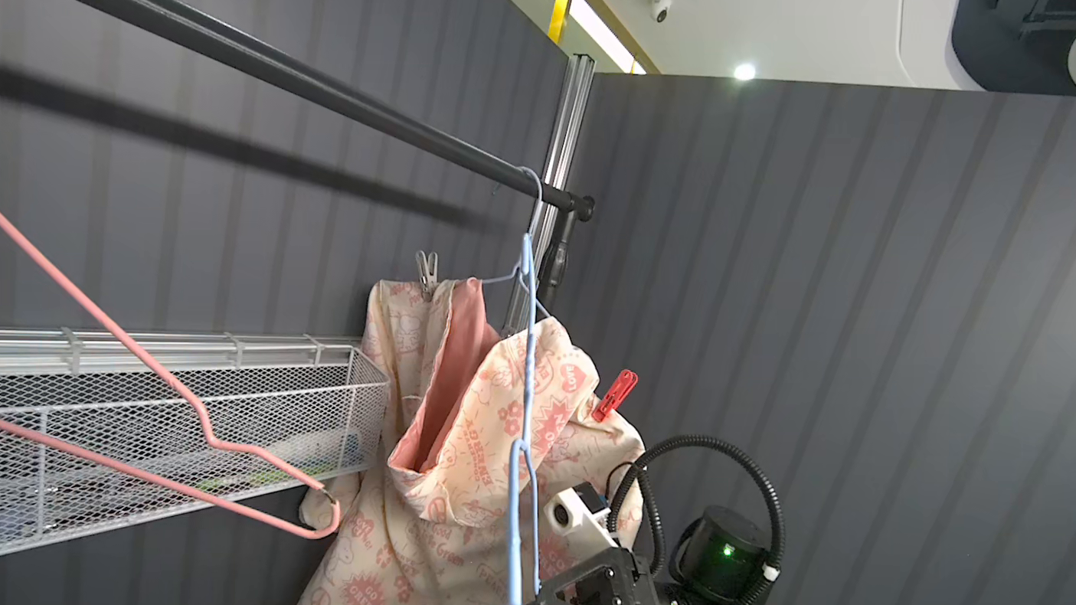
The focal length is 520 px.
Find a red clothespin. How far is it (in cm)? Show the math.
Location: (623, 384)
Edge pixels: (596, 420), (633, 372)
Span in pixels = √((633 - 596)² + (420 - 372)²) = 61 px
Actual span ≈ 5.7 cm
Depth = focal length · actual span / span in pixels = 520 · 5.7 / 61 = 48.6 cm
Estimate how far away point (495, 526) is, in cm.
62.3
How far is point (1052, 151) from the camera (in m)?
0.578
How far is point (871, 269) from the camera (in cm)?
67.5
